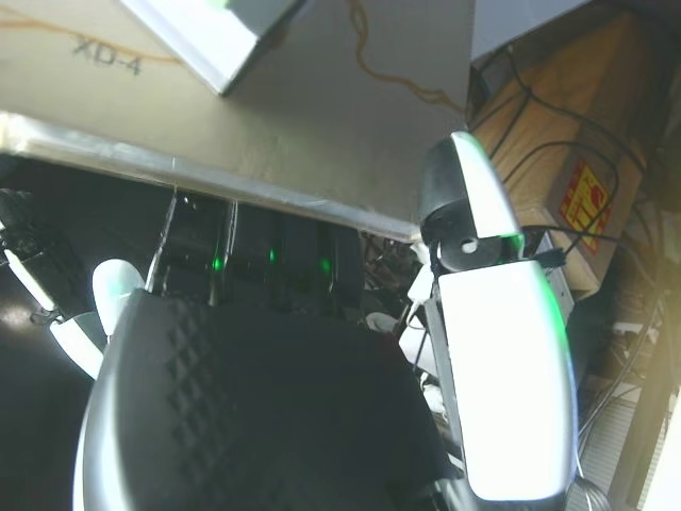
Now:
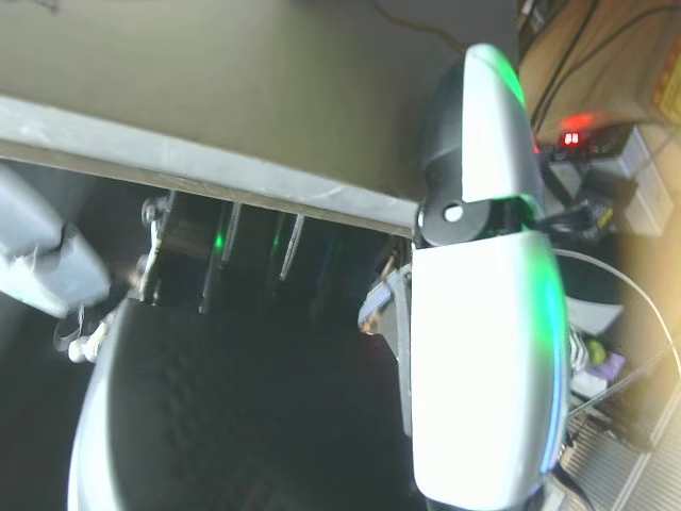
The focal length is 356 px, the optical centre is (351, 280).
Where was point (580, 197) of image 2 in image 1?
hidden
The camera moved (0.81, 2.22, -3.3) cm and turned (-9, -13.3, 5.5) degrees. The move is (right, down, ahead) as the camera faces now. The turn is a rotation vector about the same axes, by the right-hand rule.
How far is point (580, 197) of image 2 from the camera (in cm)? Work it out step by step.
In image 1: hidden, so can't triangulate
Depth ≈ 45.7 cm
